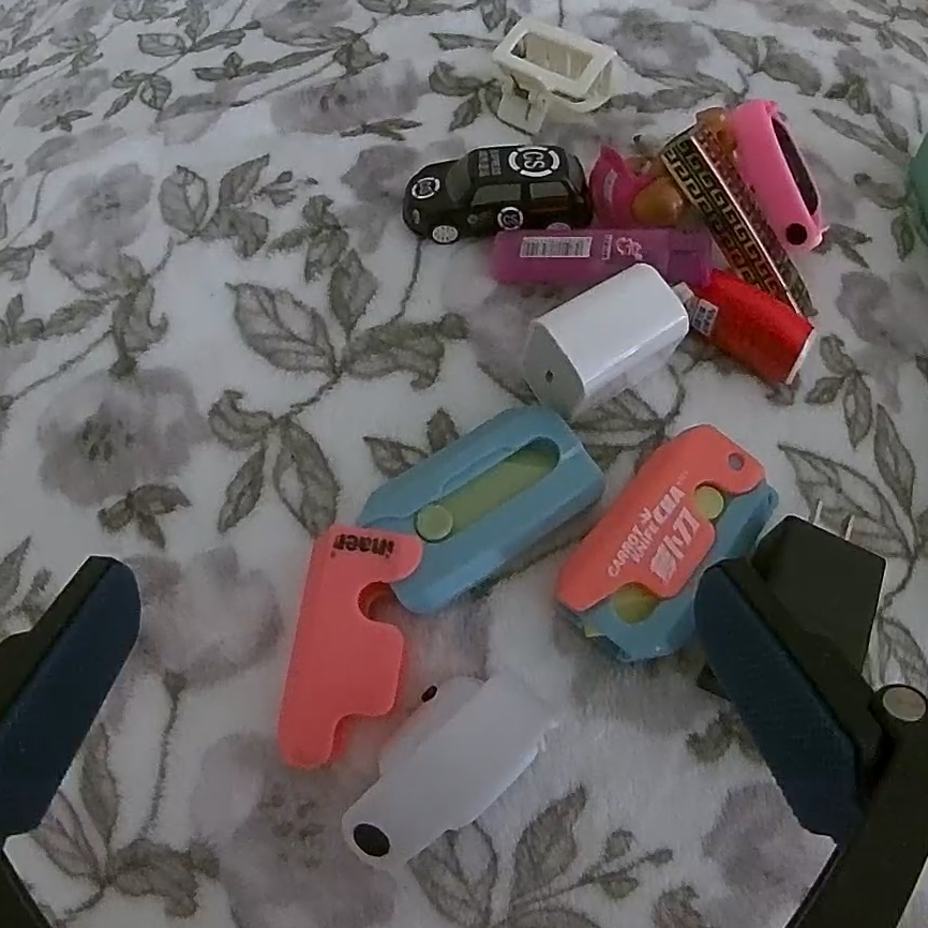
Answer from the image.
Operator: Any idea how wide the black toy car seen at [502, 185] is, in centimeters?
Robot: 3.2 centimeters
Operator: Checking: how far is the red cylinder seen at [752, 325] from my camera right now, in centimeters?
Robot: The camera is 19.9 centimeters from the red cylinder seen at [752, 325].
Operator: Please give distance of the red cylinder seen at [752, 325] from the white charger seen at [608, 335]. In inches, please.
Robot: 2.4 inches
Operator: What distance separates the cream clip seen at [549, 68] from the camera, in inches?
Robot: Its depth is about 11.3 inches.
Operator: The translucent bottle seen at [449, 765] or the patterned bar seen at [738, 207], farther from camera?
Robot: The patterned bar is the farther one.
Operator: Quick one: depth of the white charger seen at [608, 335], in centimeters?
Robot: Maybe 18.2 centimeters.
